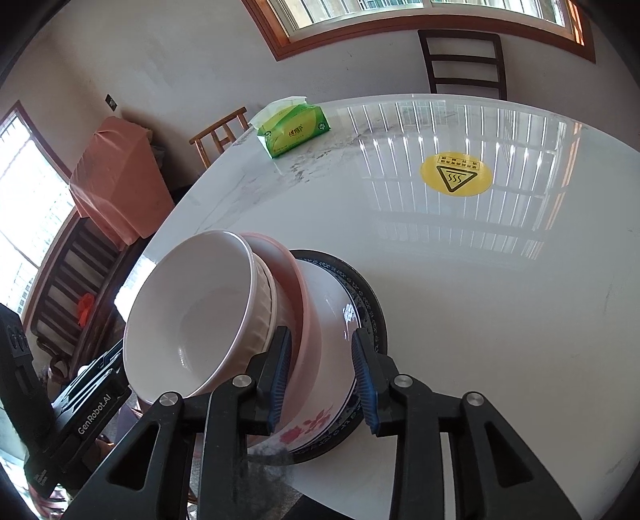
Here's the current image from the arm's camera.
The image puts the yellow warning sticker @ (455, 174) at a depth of 264 millimetres.
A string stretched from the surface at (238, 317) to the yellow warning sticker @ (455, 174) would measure 297 millimetres.
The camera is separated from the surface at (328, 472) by 147 millimetres.
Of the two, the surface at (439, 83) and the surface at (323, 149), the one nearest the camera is the surface at (323, 149).
